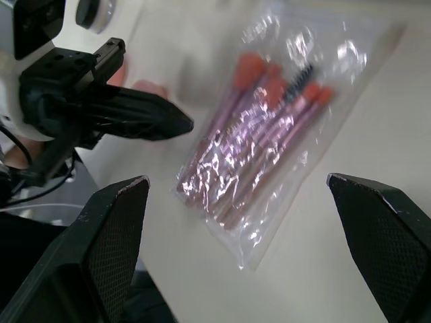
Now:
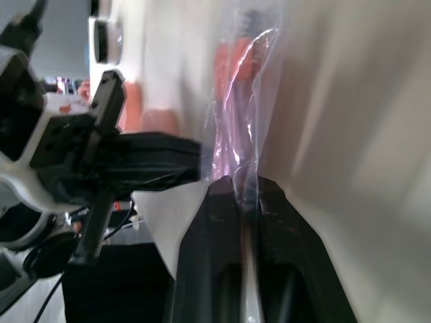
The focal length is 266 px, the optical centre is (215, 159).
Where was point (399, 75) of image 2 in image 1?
[345, 103]
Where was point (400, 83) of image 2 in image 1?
[345, 107]
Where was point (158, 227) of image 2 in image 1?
hidden
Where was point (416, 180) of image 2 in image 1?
[343, 154]
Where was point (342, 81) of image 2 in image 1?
[317, 100]
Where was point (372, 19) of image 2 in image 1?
[338, 74]
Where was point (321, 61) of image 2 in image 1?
[307, 87]
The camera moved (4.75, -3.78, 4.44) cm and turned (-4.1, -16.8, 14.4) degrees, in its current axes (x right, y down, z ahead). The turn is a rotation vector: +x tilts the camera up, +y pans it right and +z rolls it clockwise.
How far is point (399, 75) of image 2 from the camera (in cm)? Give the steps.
Same point in image 1: (345, 103)
Lens distortion: small
With the camera's turn undone = (345, 103) rotated by (4.1, 16.8, -14.4) degrees = (439, 19)
Parallax in y = 19 - 75 = -56 px
Pixels from centre = 19 - 159 = -140 px
Depth = (focal length · move down - pixels from centre · move ahead) / parallax = (266 · (-3.78) - (-140) · 4.44) / (-56) = (-1005.48 - (-621.6)) / (-56) = -383.88 / (-56) = 6.9 cm
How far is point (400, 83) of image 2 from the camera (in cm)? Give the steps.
Same point in image 1: (345, 107)
Lens distortion: small
With the camera's turn undone = (345, 107) rotated by (4.1, 16.8, -14.4) degrees = (440, 24)
Parallax in y = 24 - 83 = -59 px
Pixels from centre = 24 - 159 = -135 px
Depth = (focal length · move down - pixels from centre · move ahead) / parallax = (266 · (-3.78) - (-135) · 4.44) / (-59) = (-1005.48 - (-599.4)) / (-59) = -406.08 / (-59) = 6.9 cm
